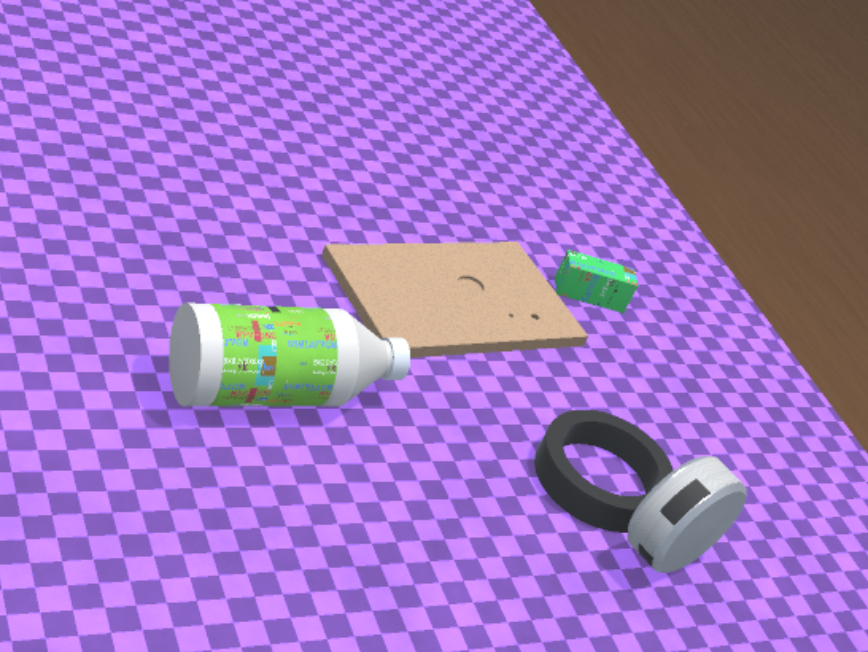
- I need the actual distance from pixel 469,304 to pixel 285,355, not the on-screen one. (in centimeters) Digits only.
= 24.0
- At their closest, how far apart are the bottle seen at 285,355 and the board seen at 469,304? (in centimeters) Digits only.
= 3.1
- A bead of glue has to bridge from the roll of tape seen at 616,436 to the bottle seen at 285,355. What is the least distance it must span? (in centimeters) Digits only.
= 11.0
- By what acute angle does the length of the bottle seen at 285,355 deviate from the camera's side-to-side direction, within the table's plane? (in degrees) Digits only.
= 21
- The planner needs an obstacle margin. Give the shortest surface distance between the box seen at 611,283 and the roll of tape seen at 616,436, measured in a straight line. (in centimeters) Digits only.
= 17.4
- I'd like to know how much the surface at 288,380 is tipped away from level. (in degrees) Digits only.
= 77
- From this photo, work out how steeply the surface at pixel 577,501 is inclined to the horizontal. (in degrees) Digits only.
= 90
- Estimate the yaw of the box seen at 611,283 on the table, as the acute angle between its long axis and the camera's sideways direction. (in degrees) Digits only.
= 0
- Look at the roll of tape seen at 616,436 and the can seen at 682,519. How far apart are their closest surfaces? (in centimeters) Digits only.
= 0.7
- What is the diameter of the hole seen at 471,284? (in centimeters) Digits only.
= 2.3
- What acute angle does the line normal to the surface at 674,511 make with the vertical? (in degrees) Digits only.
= 57
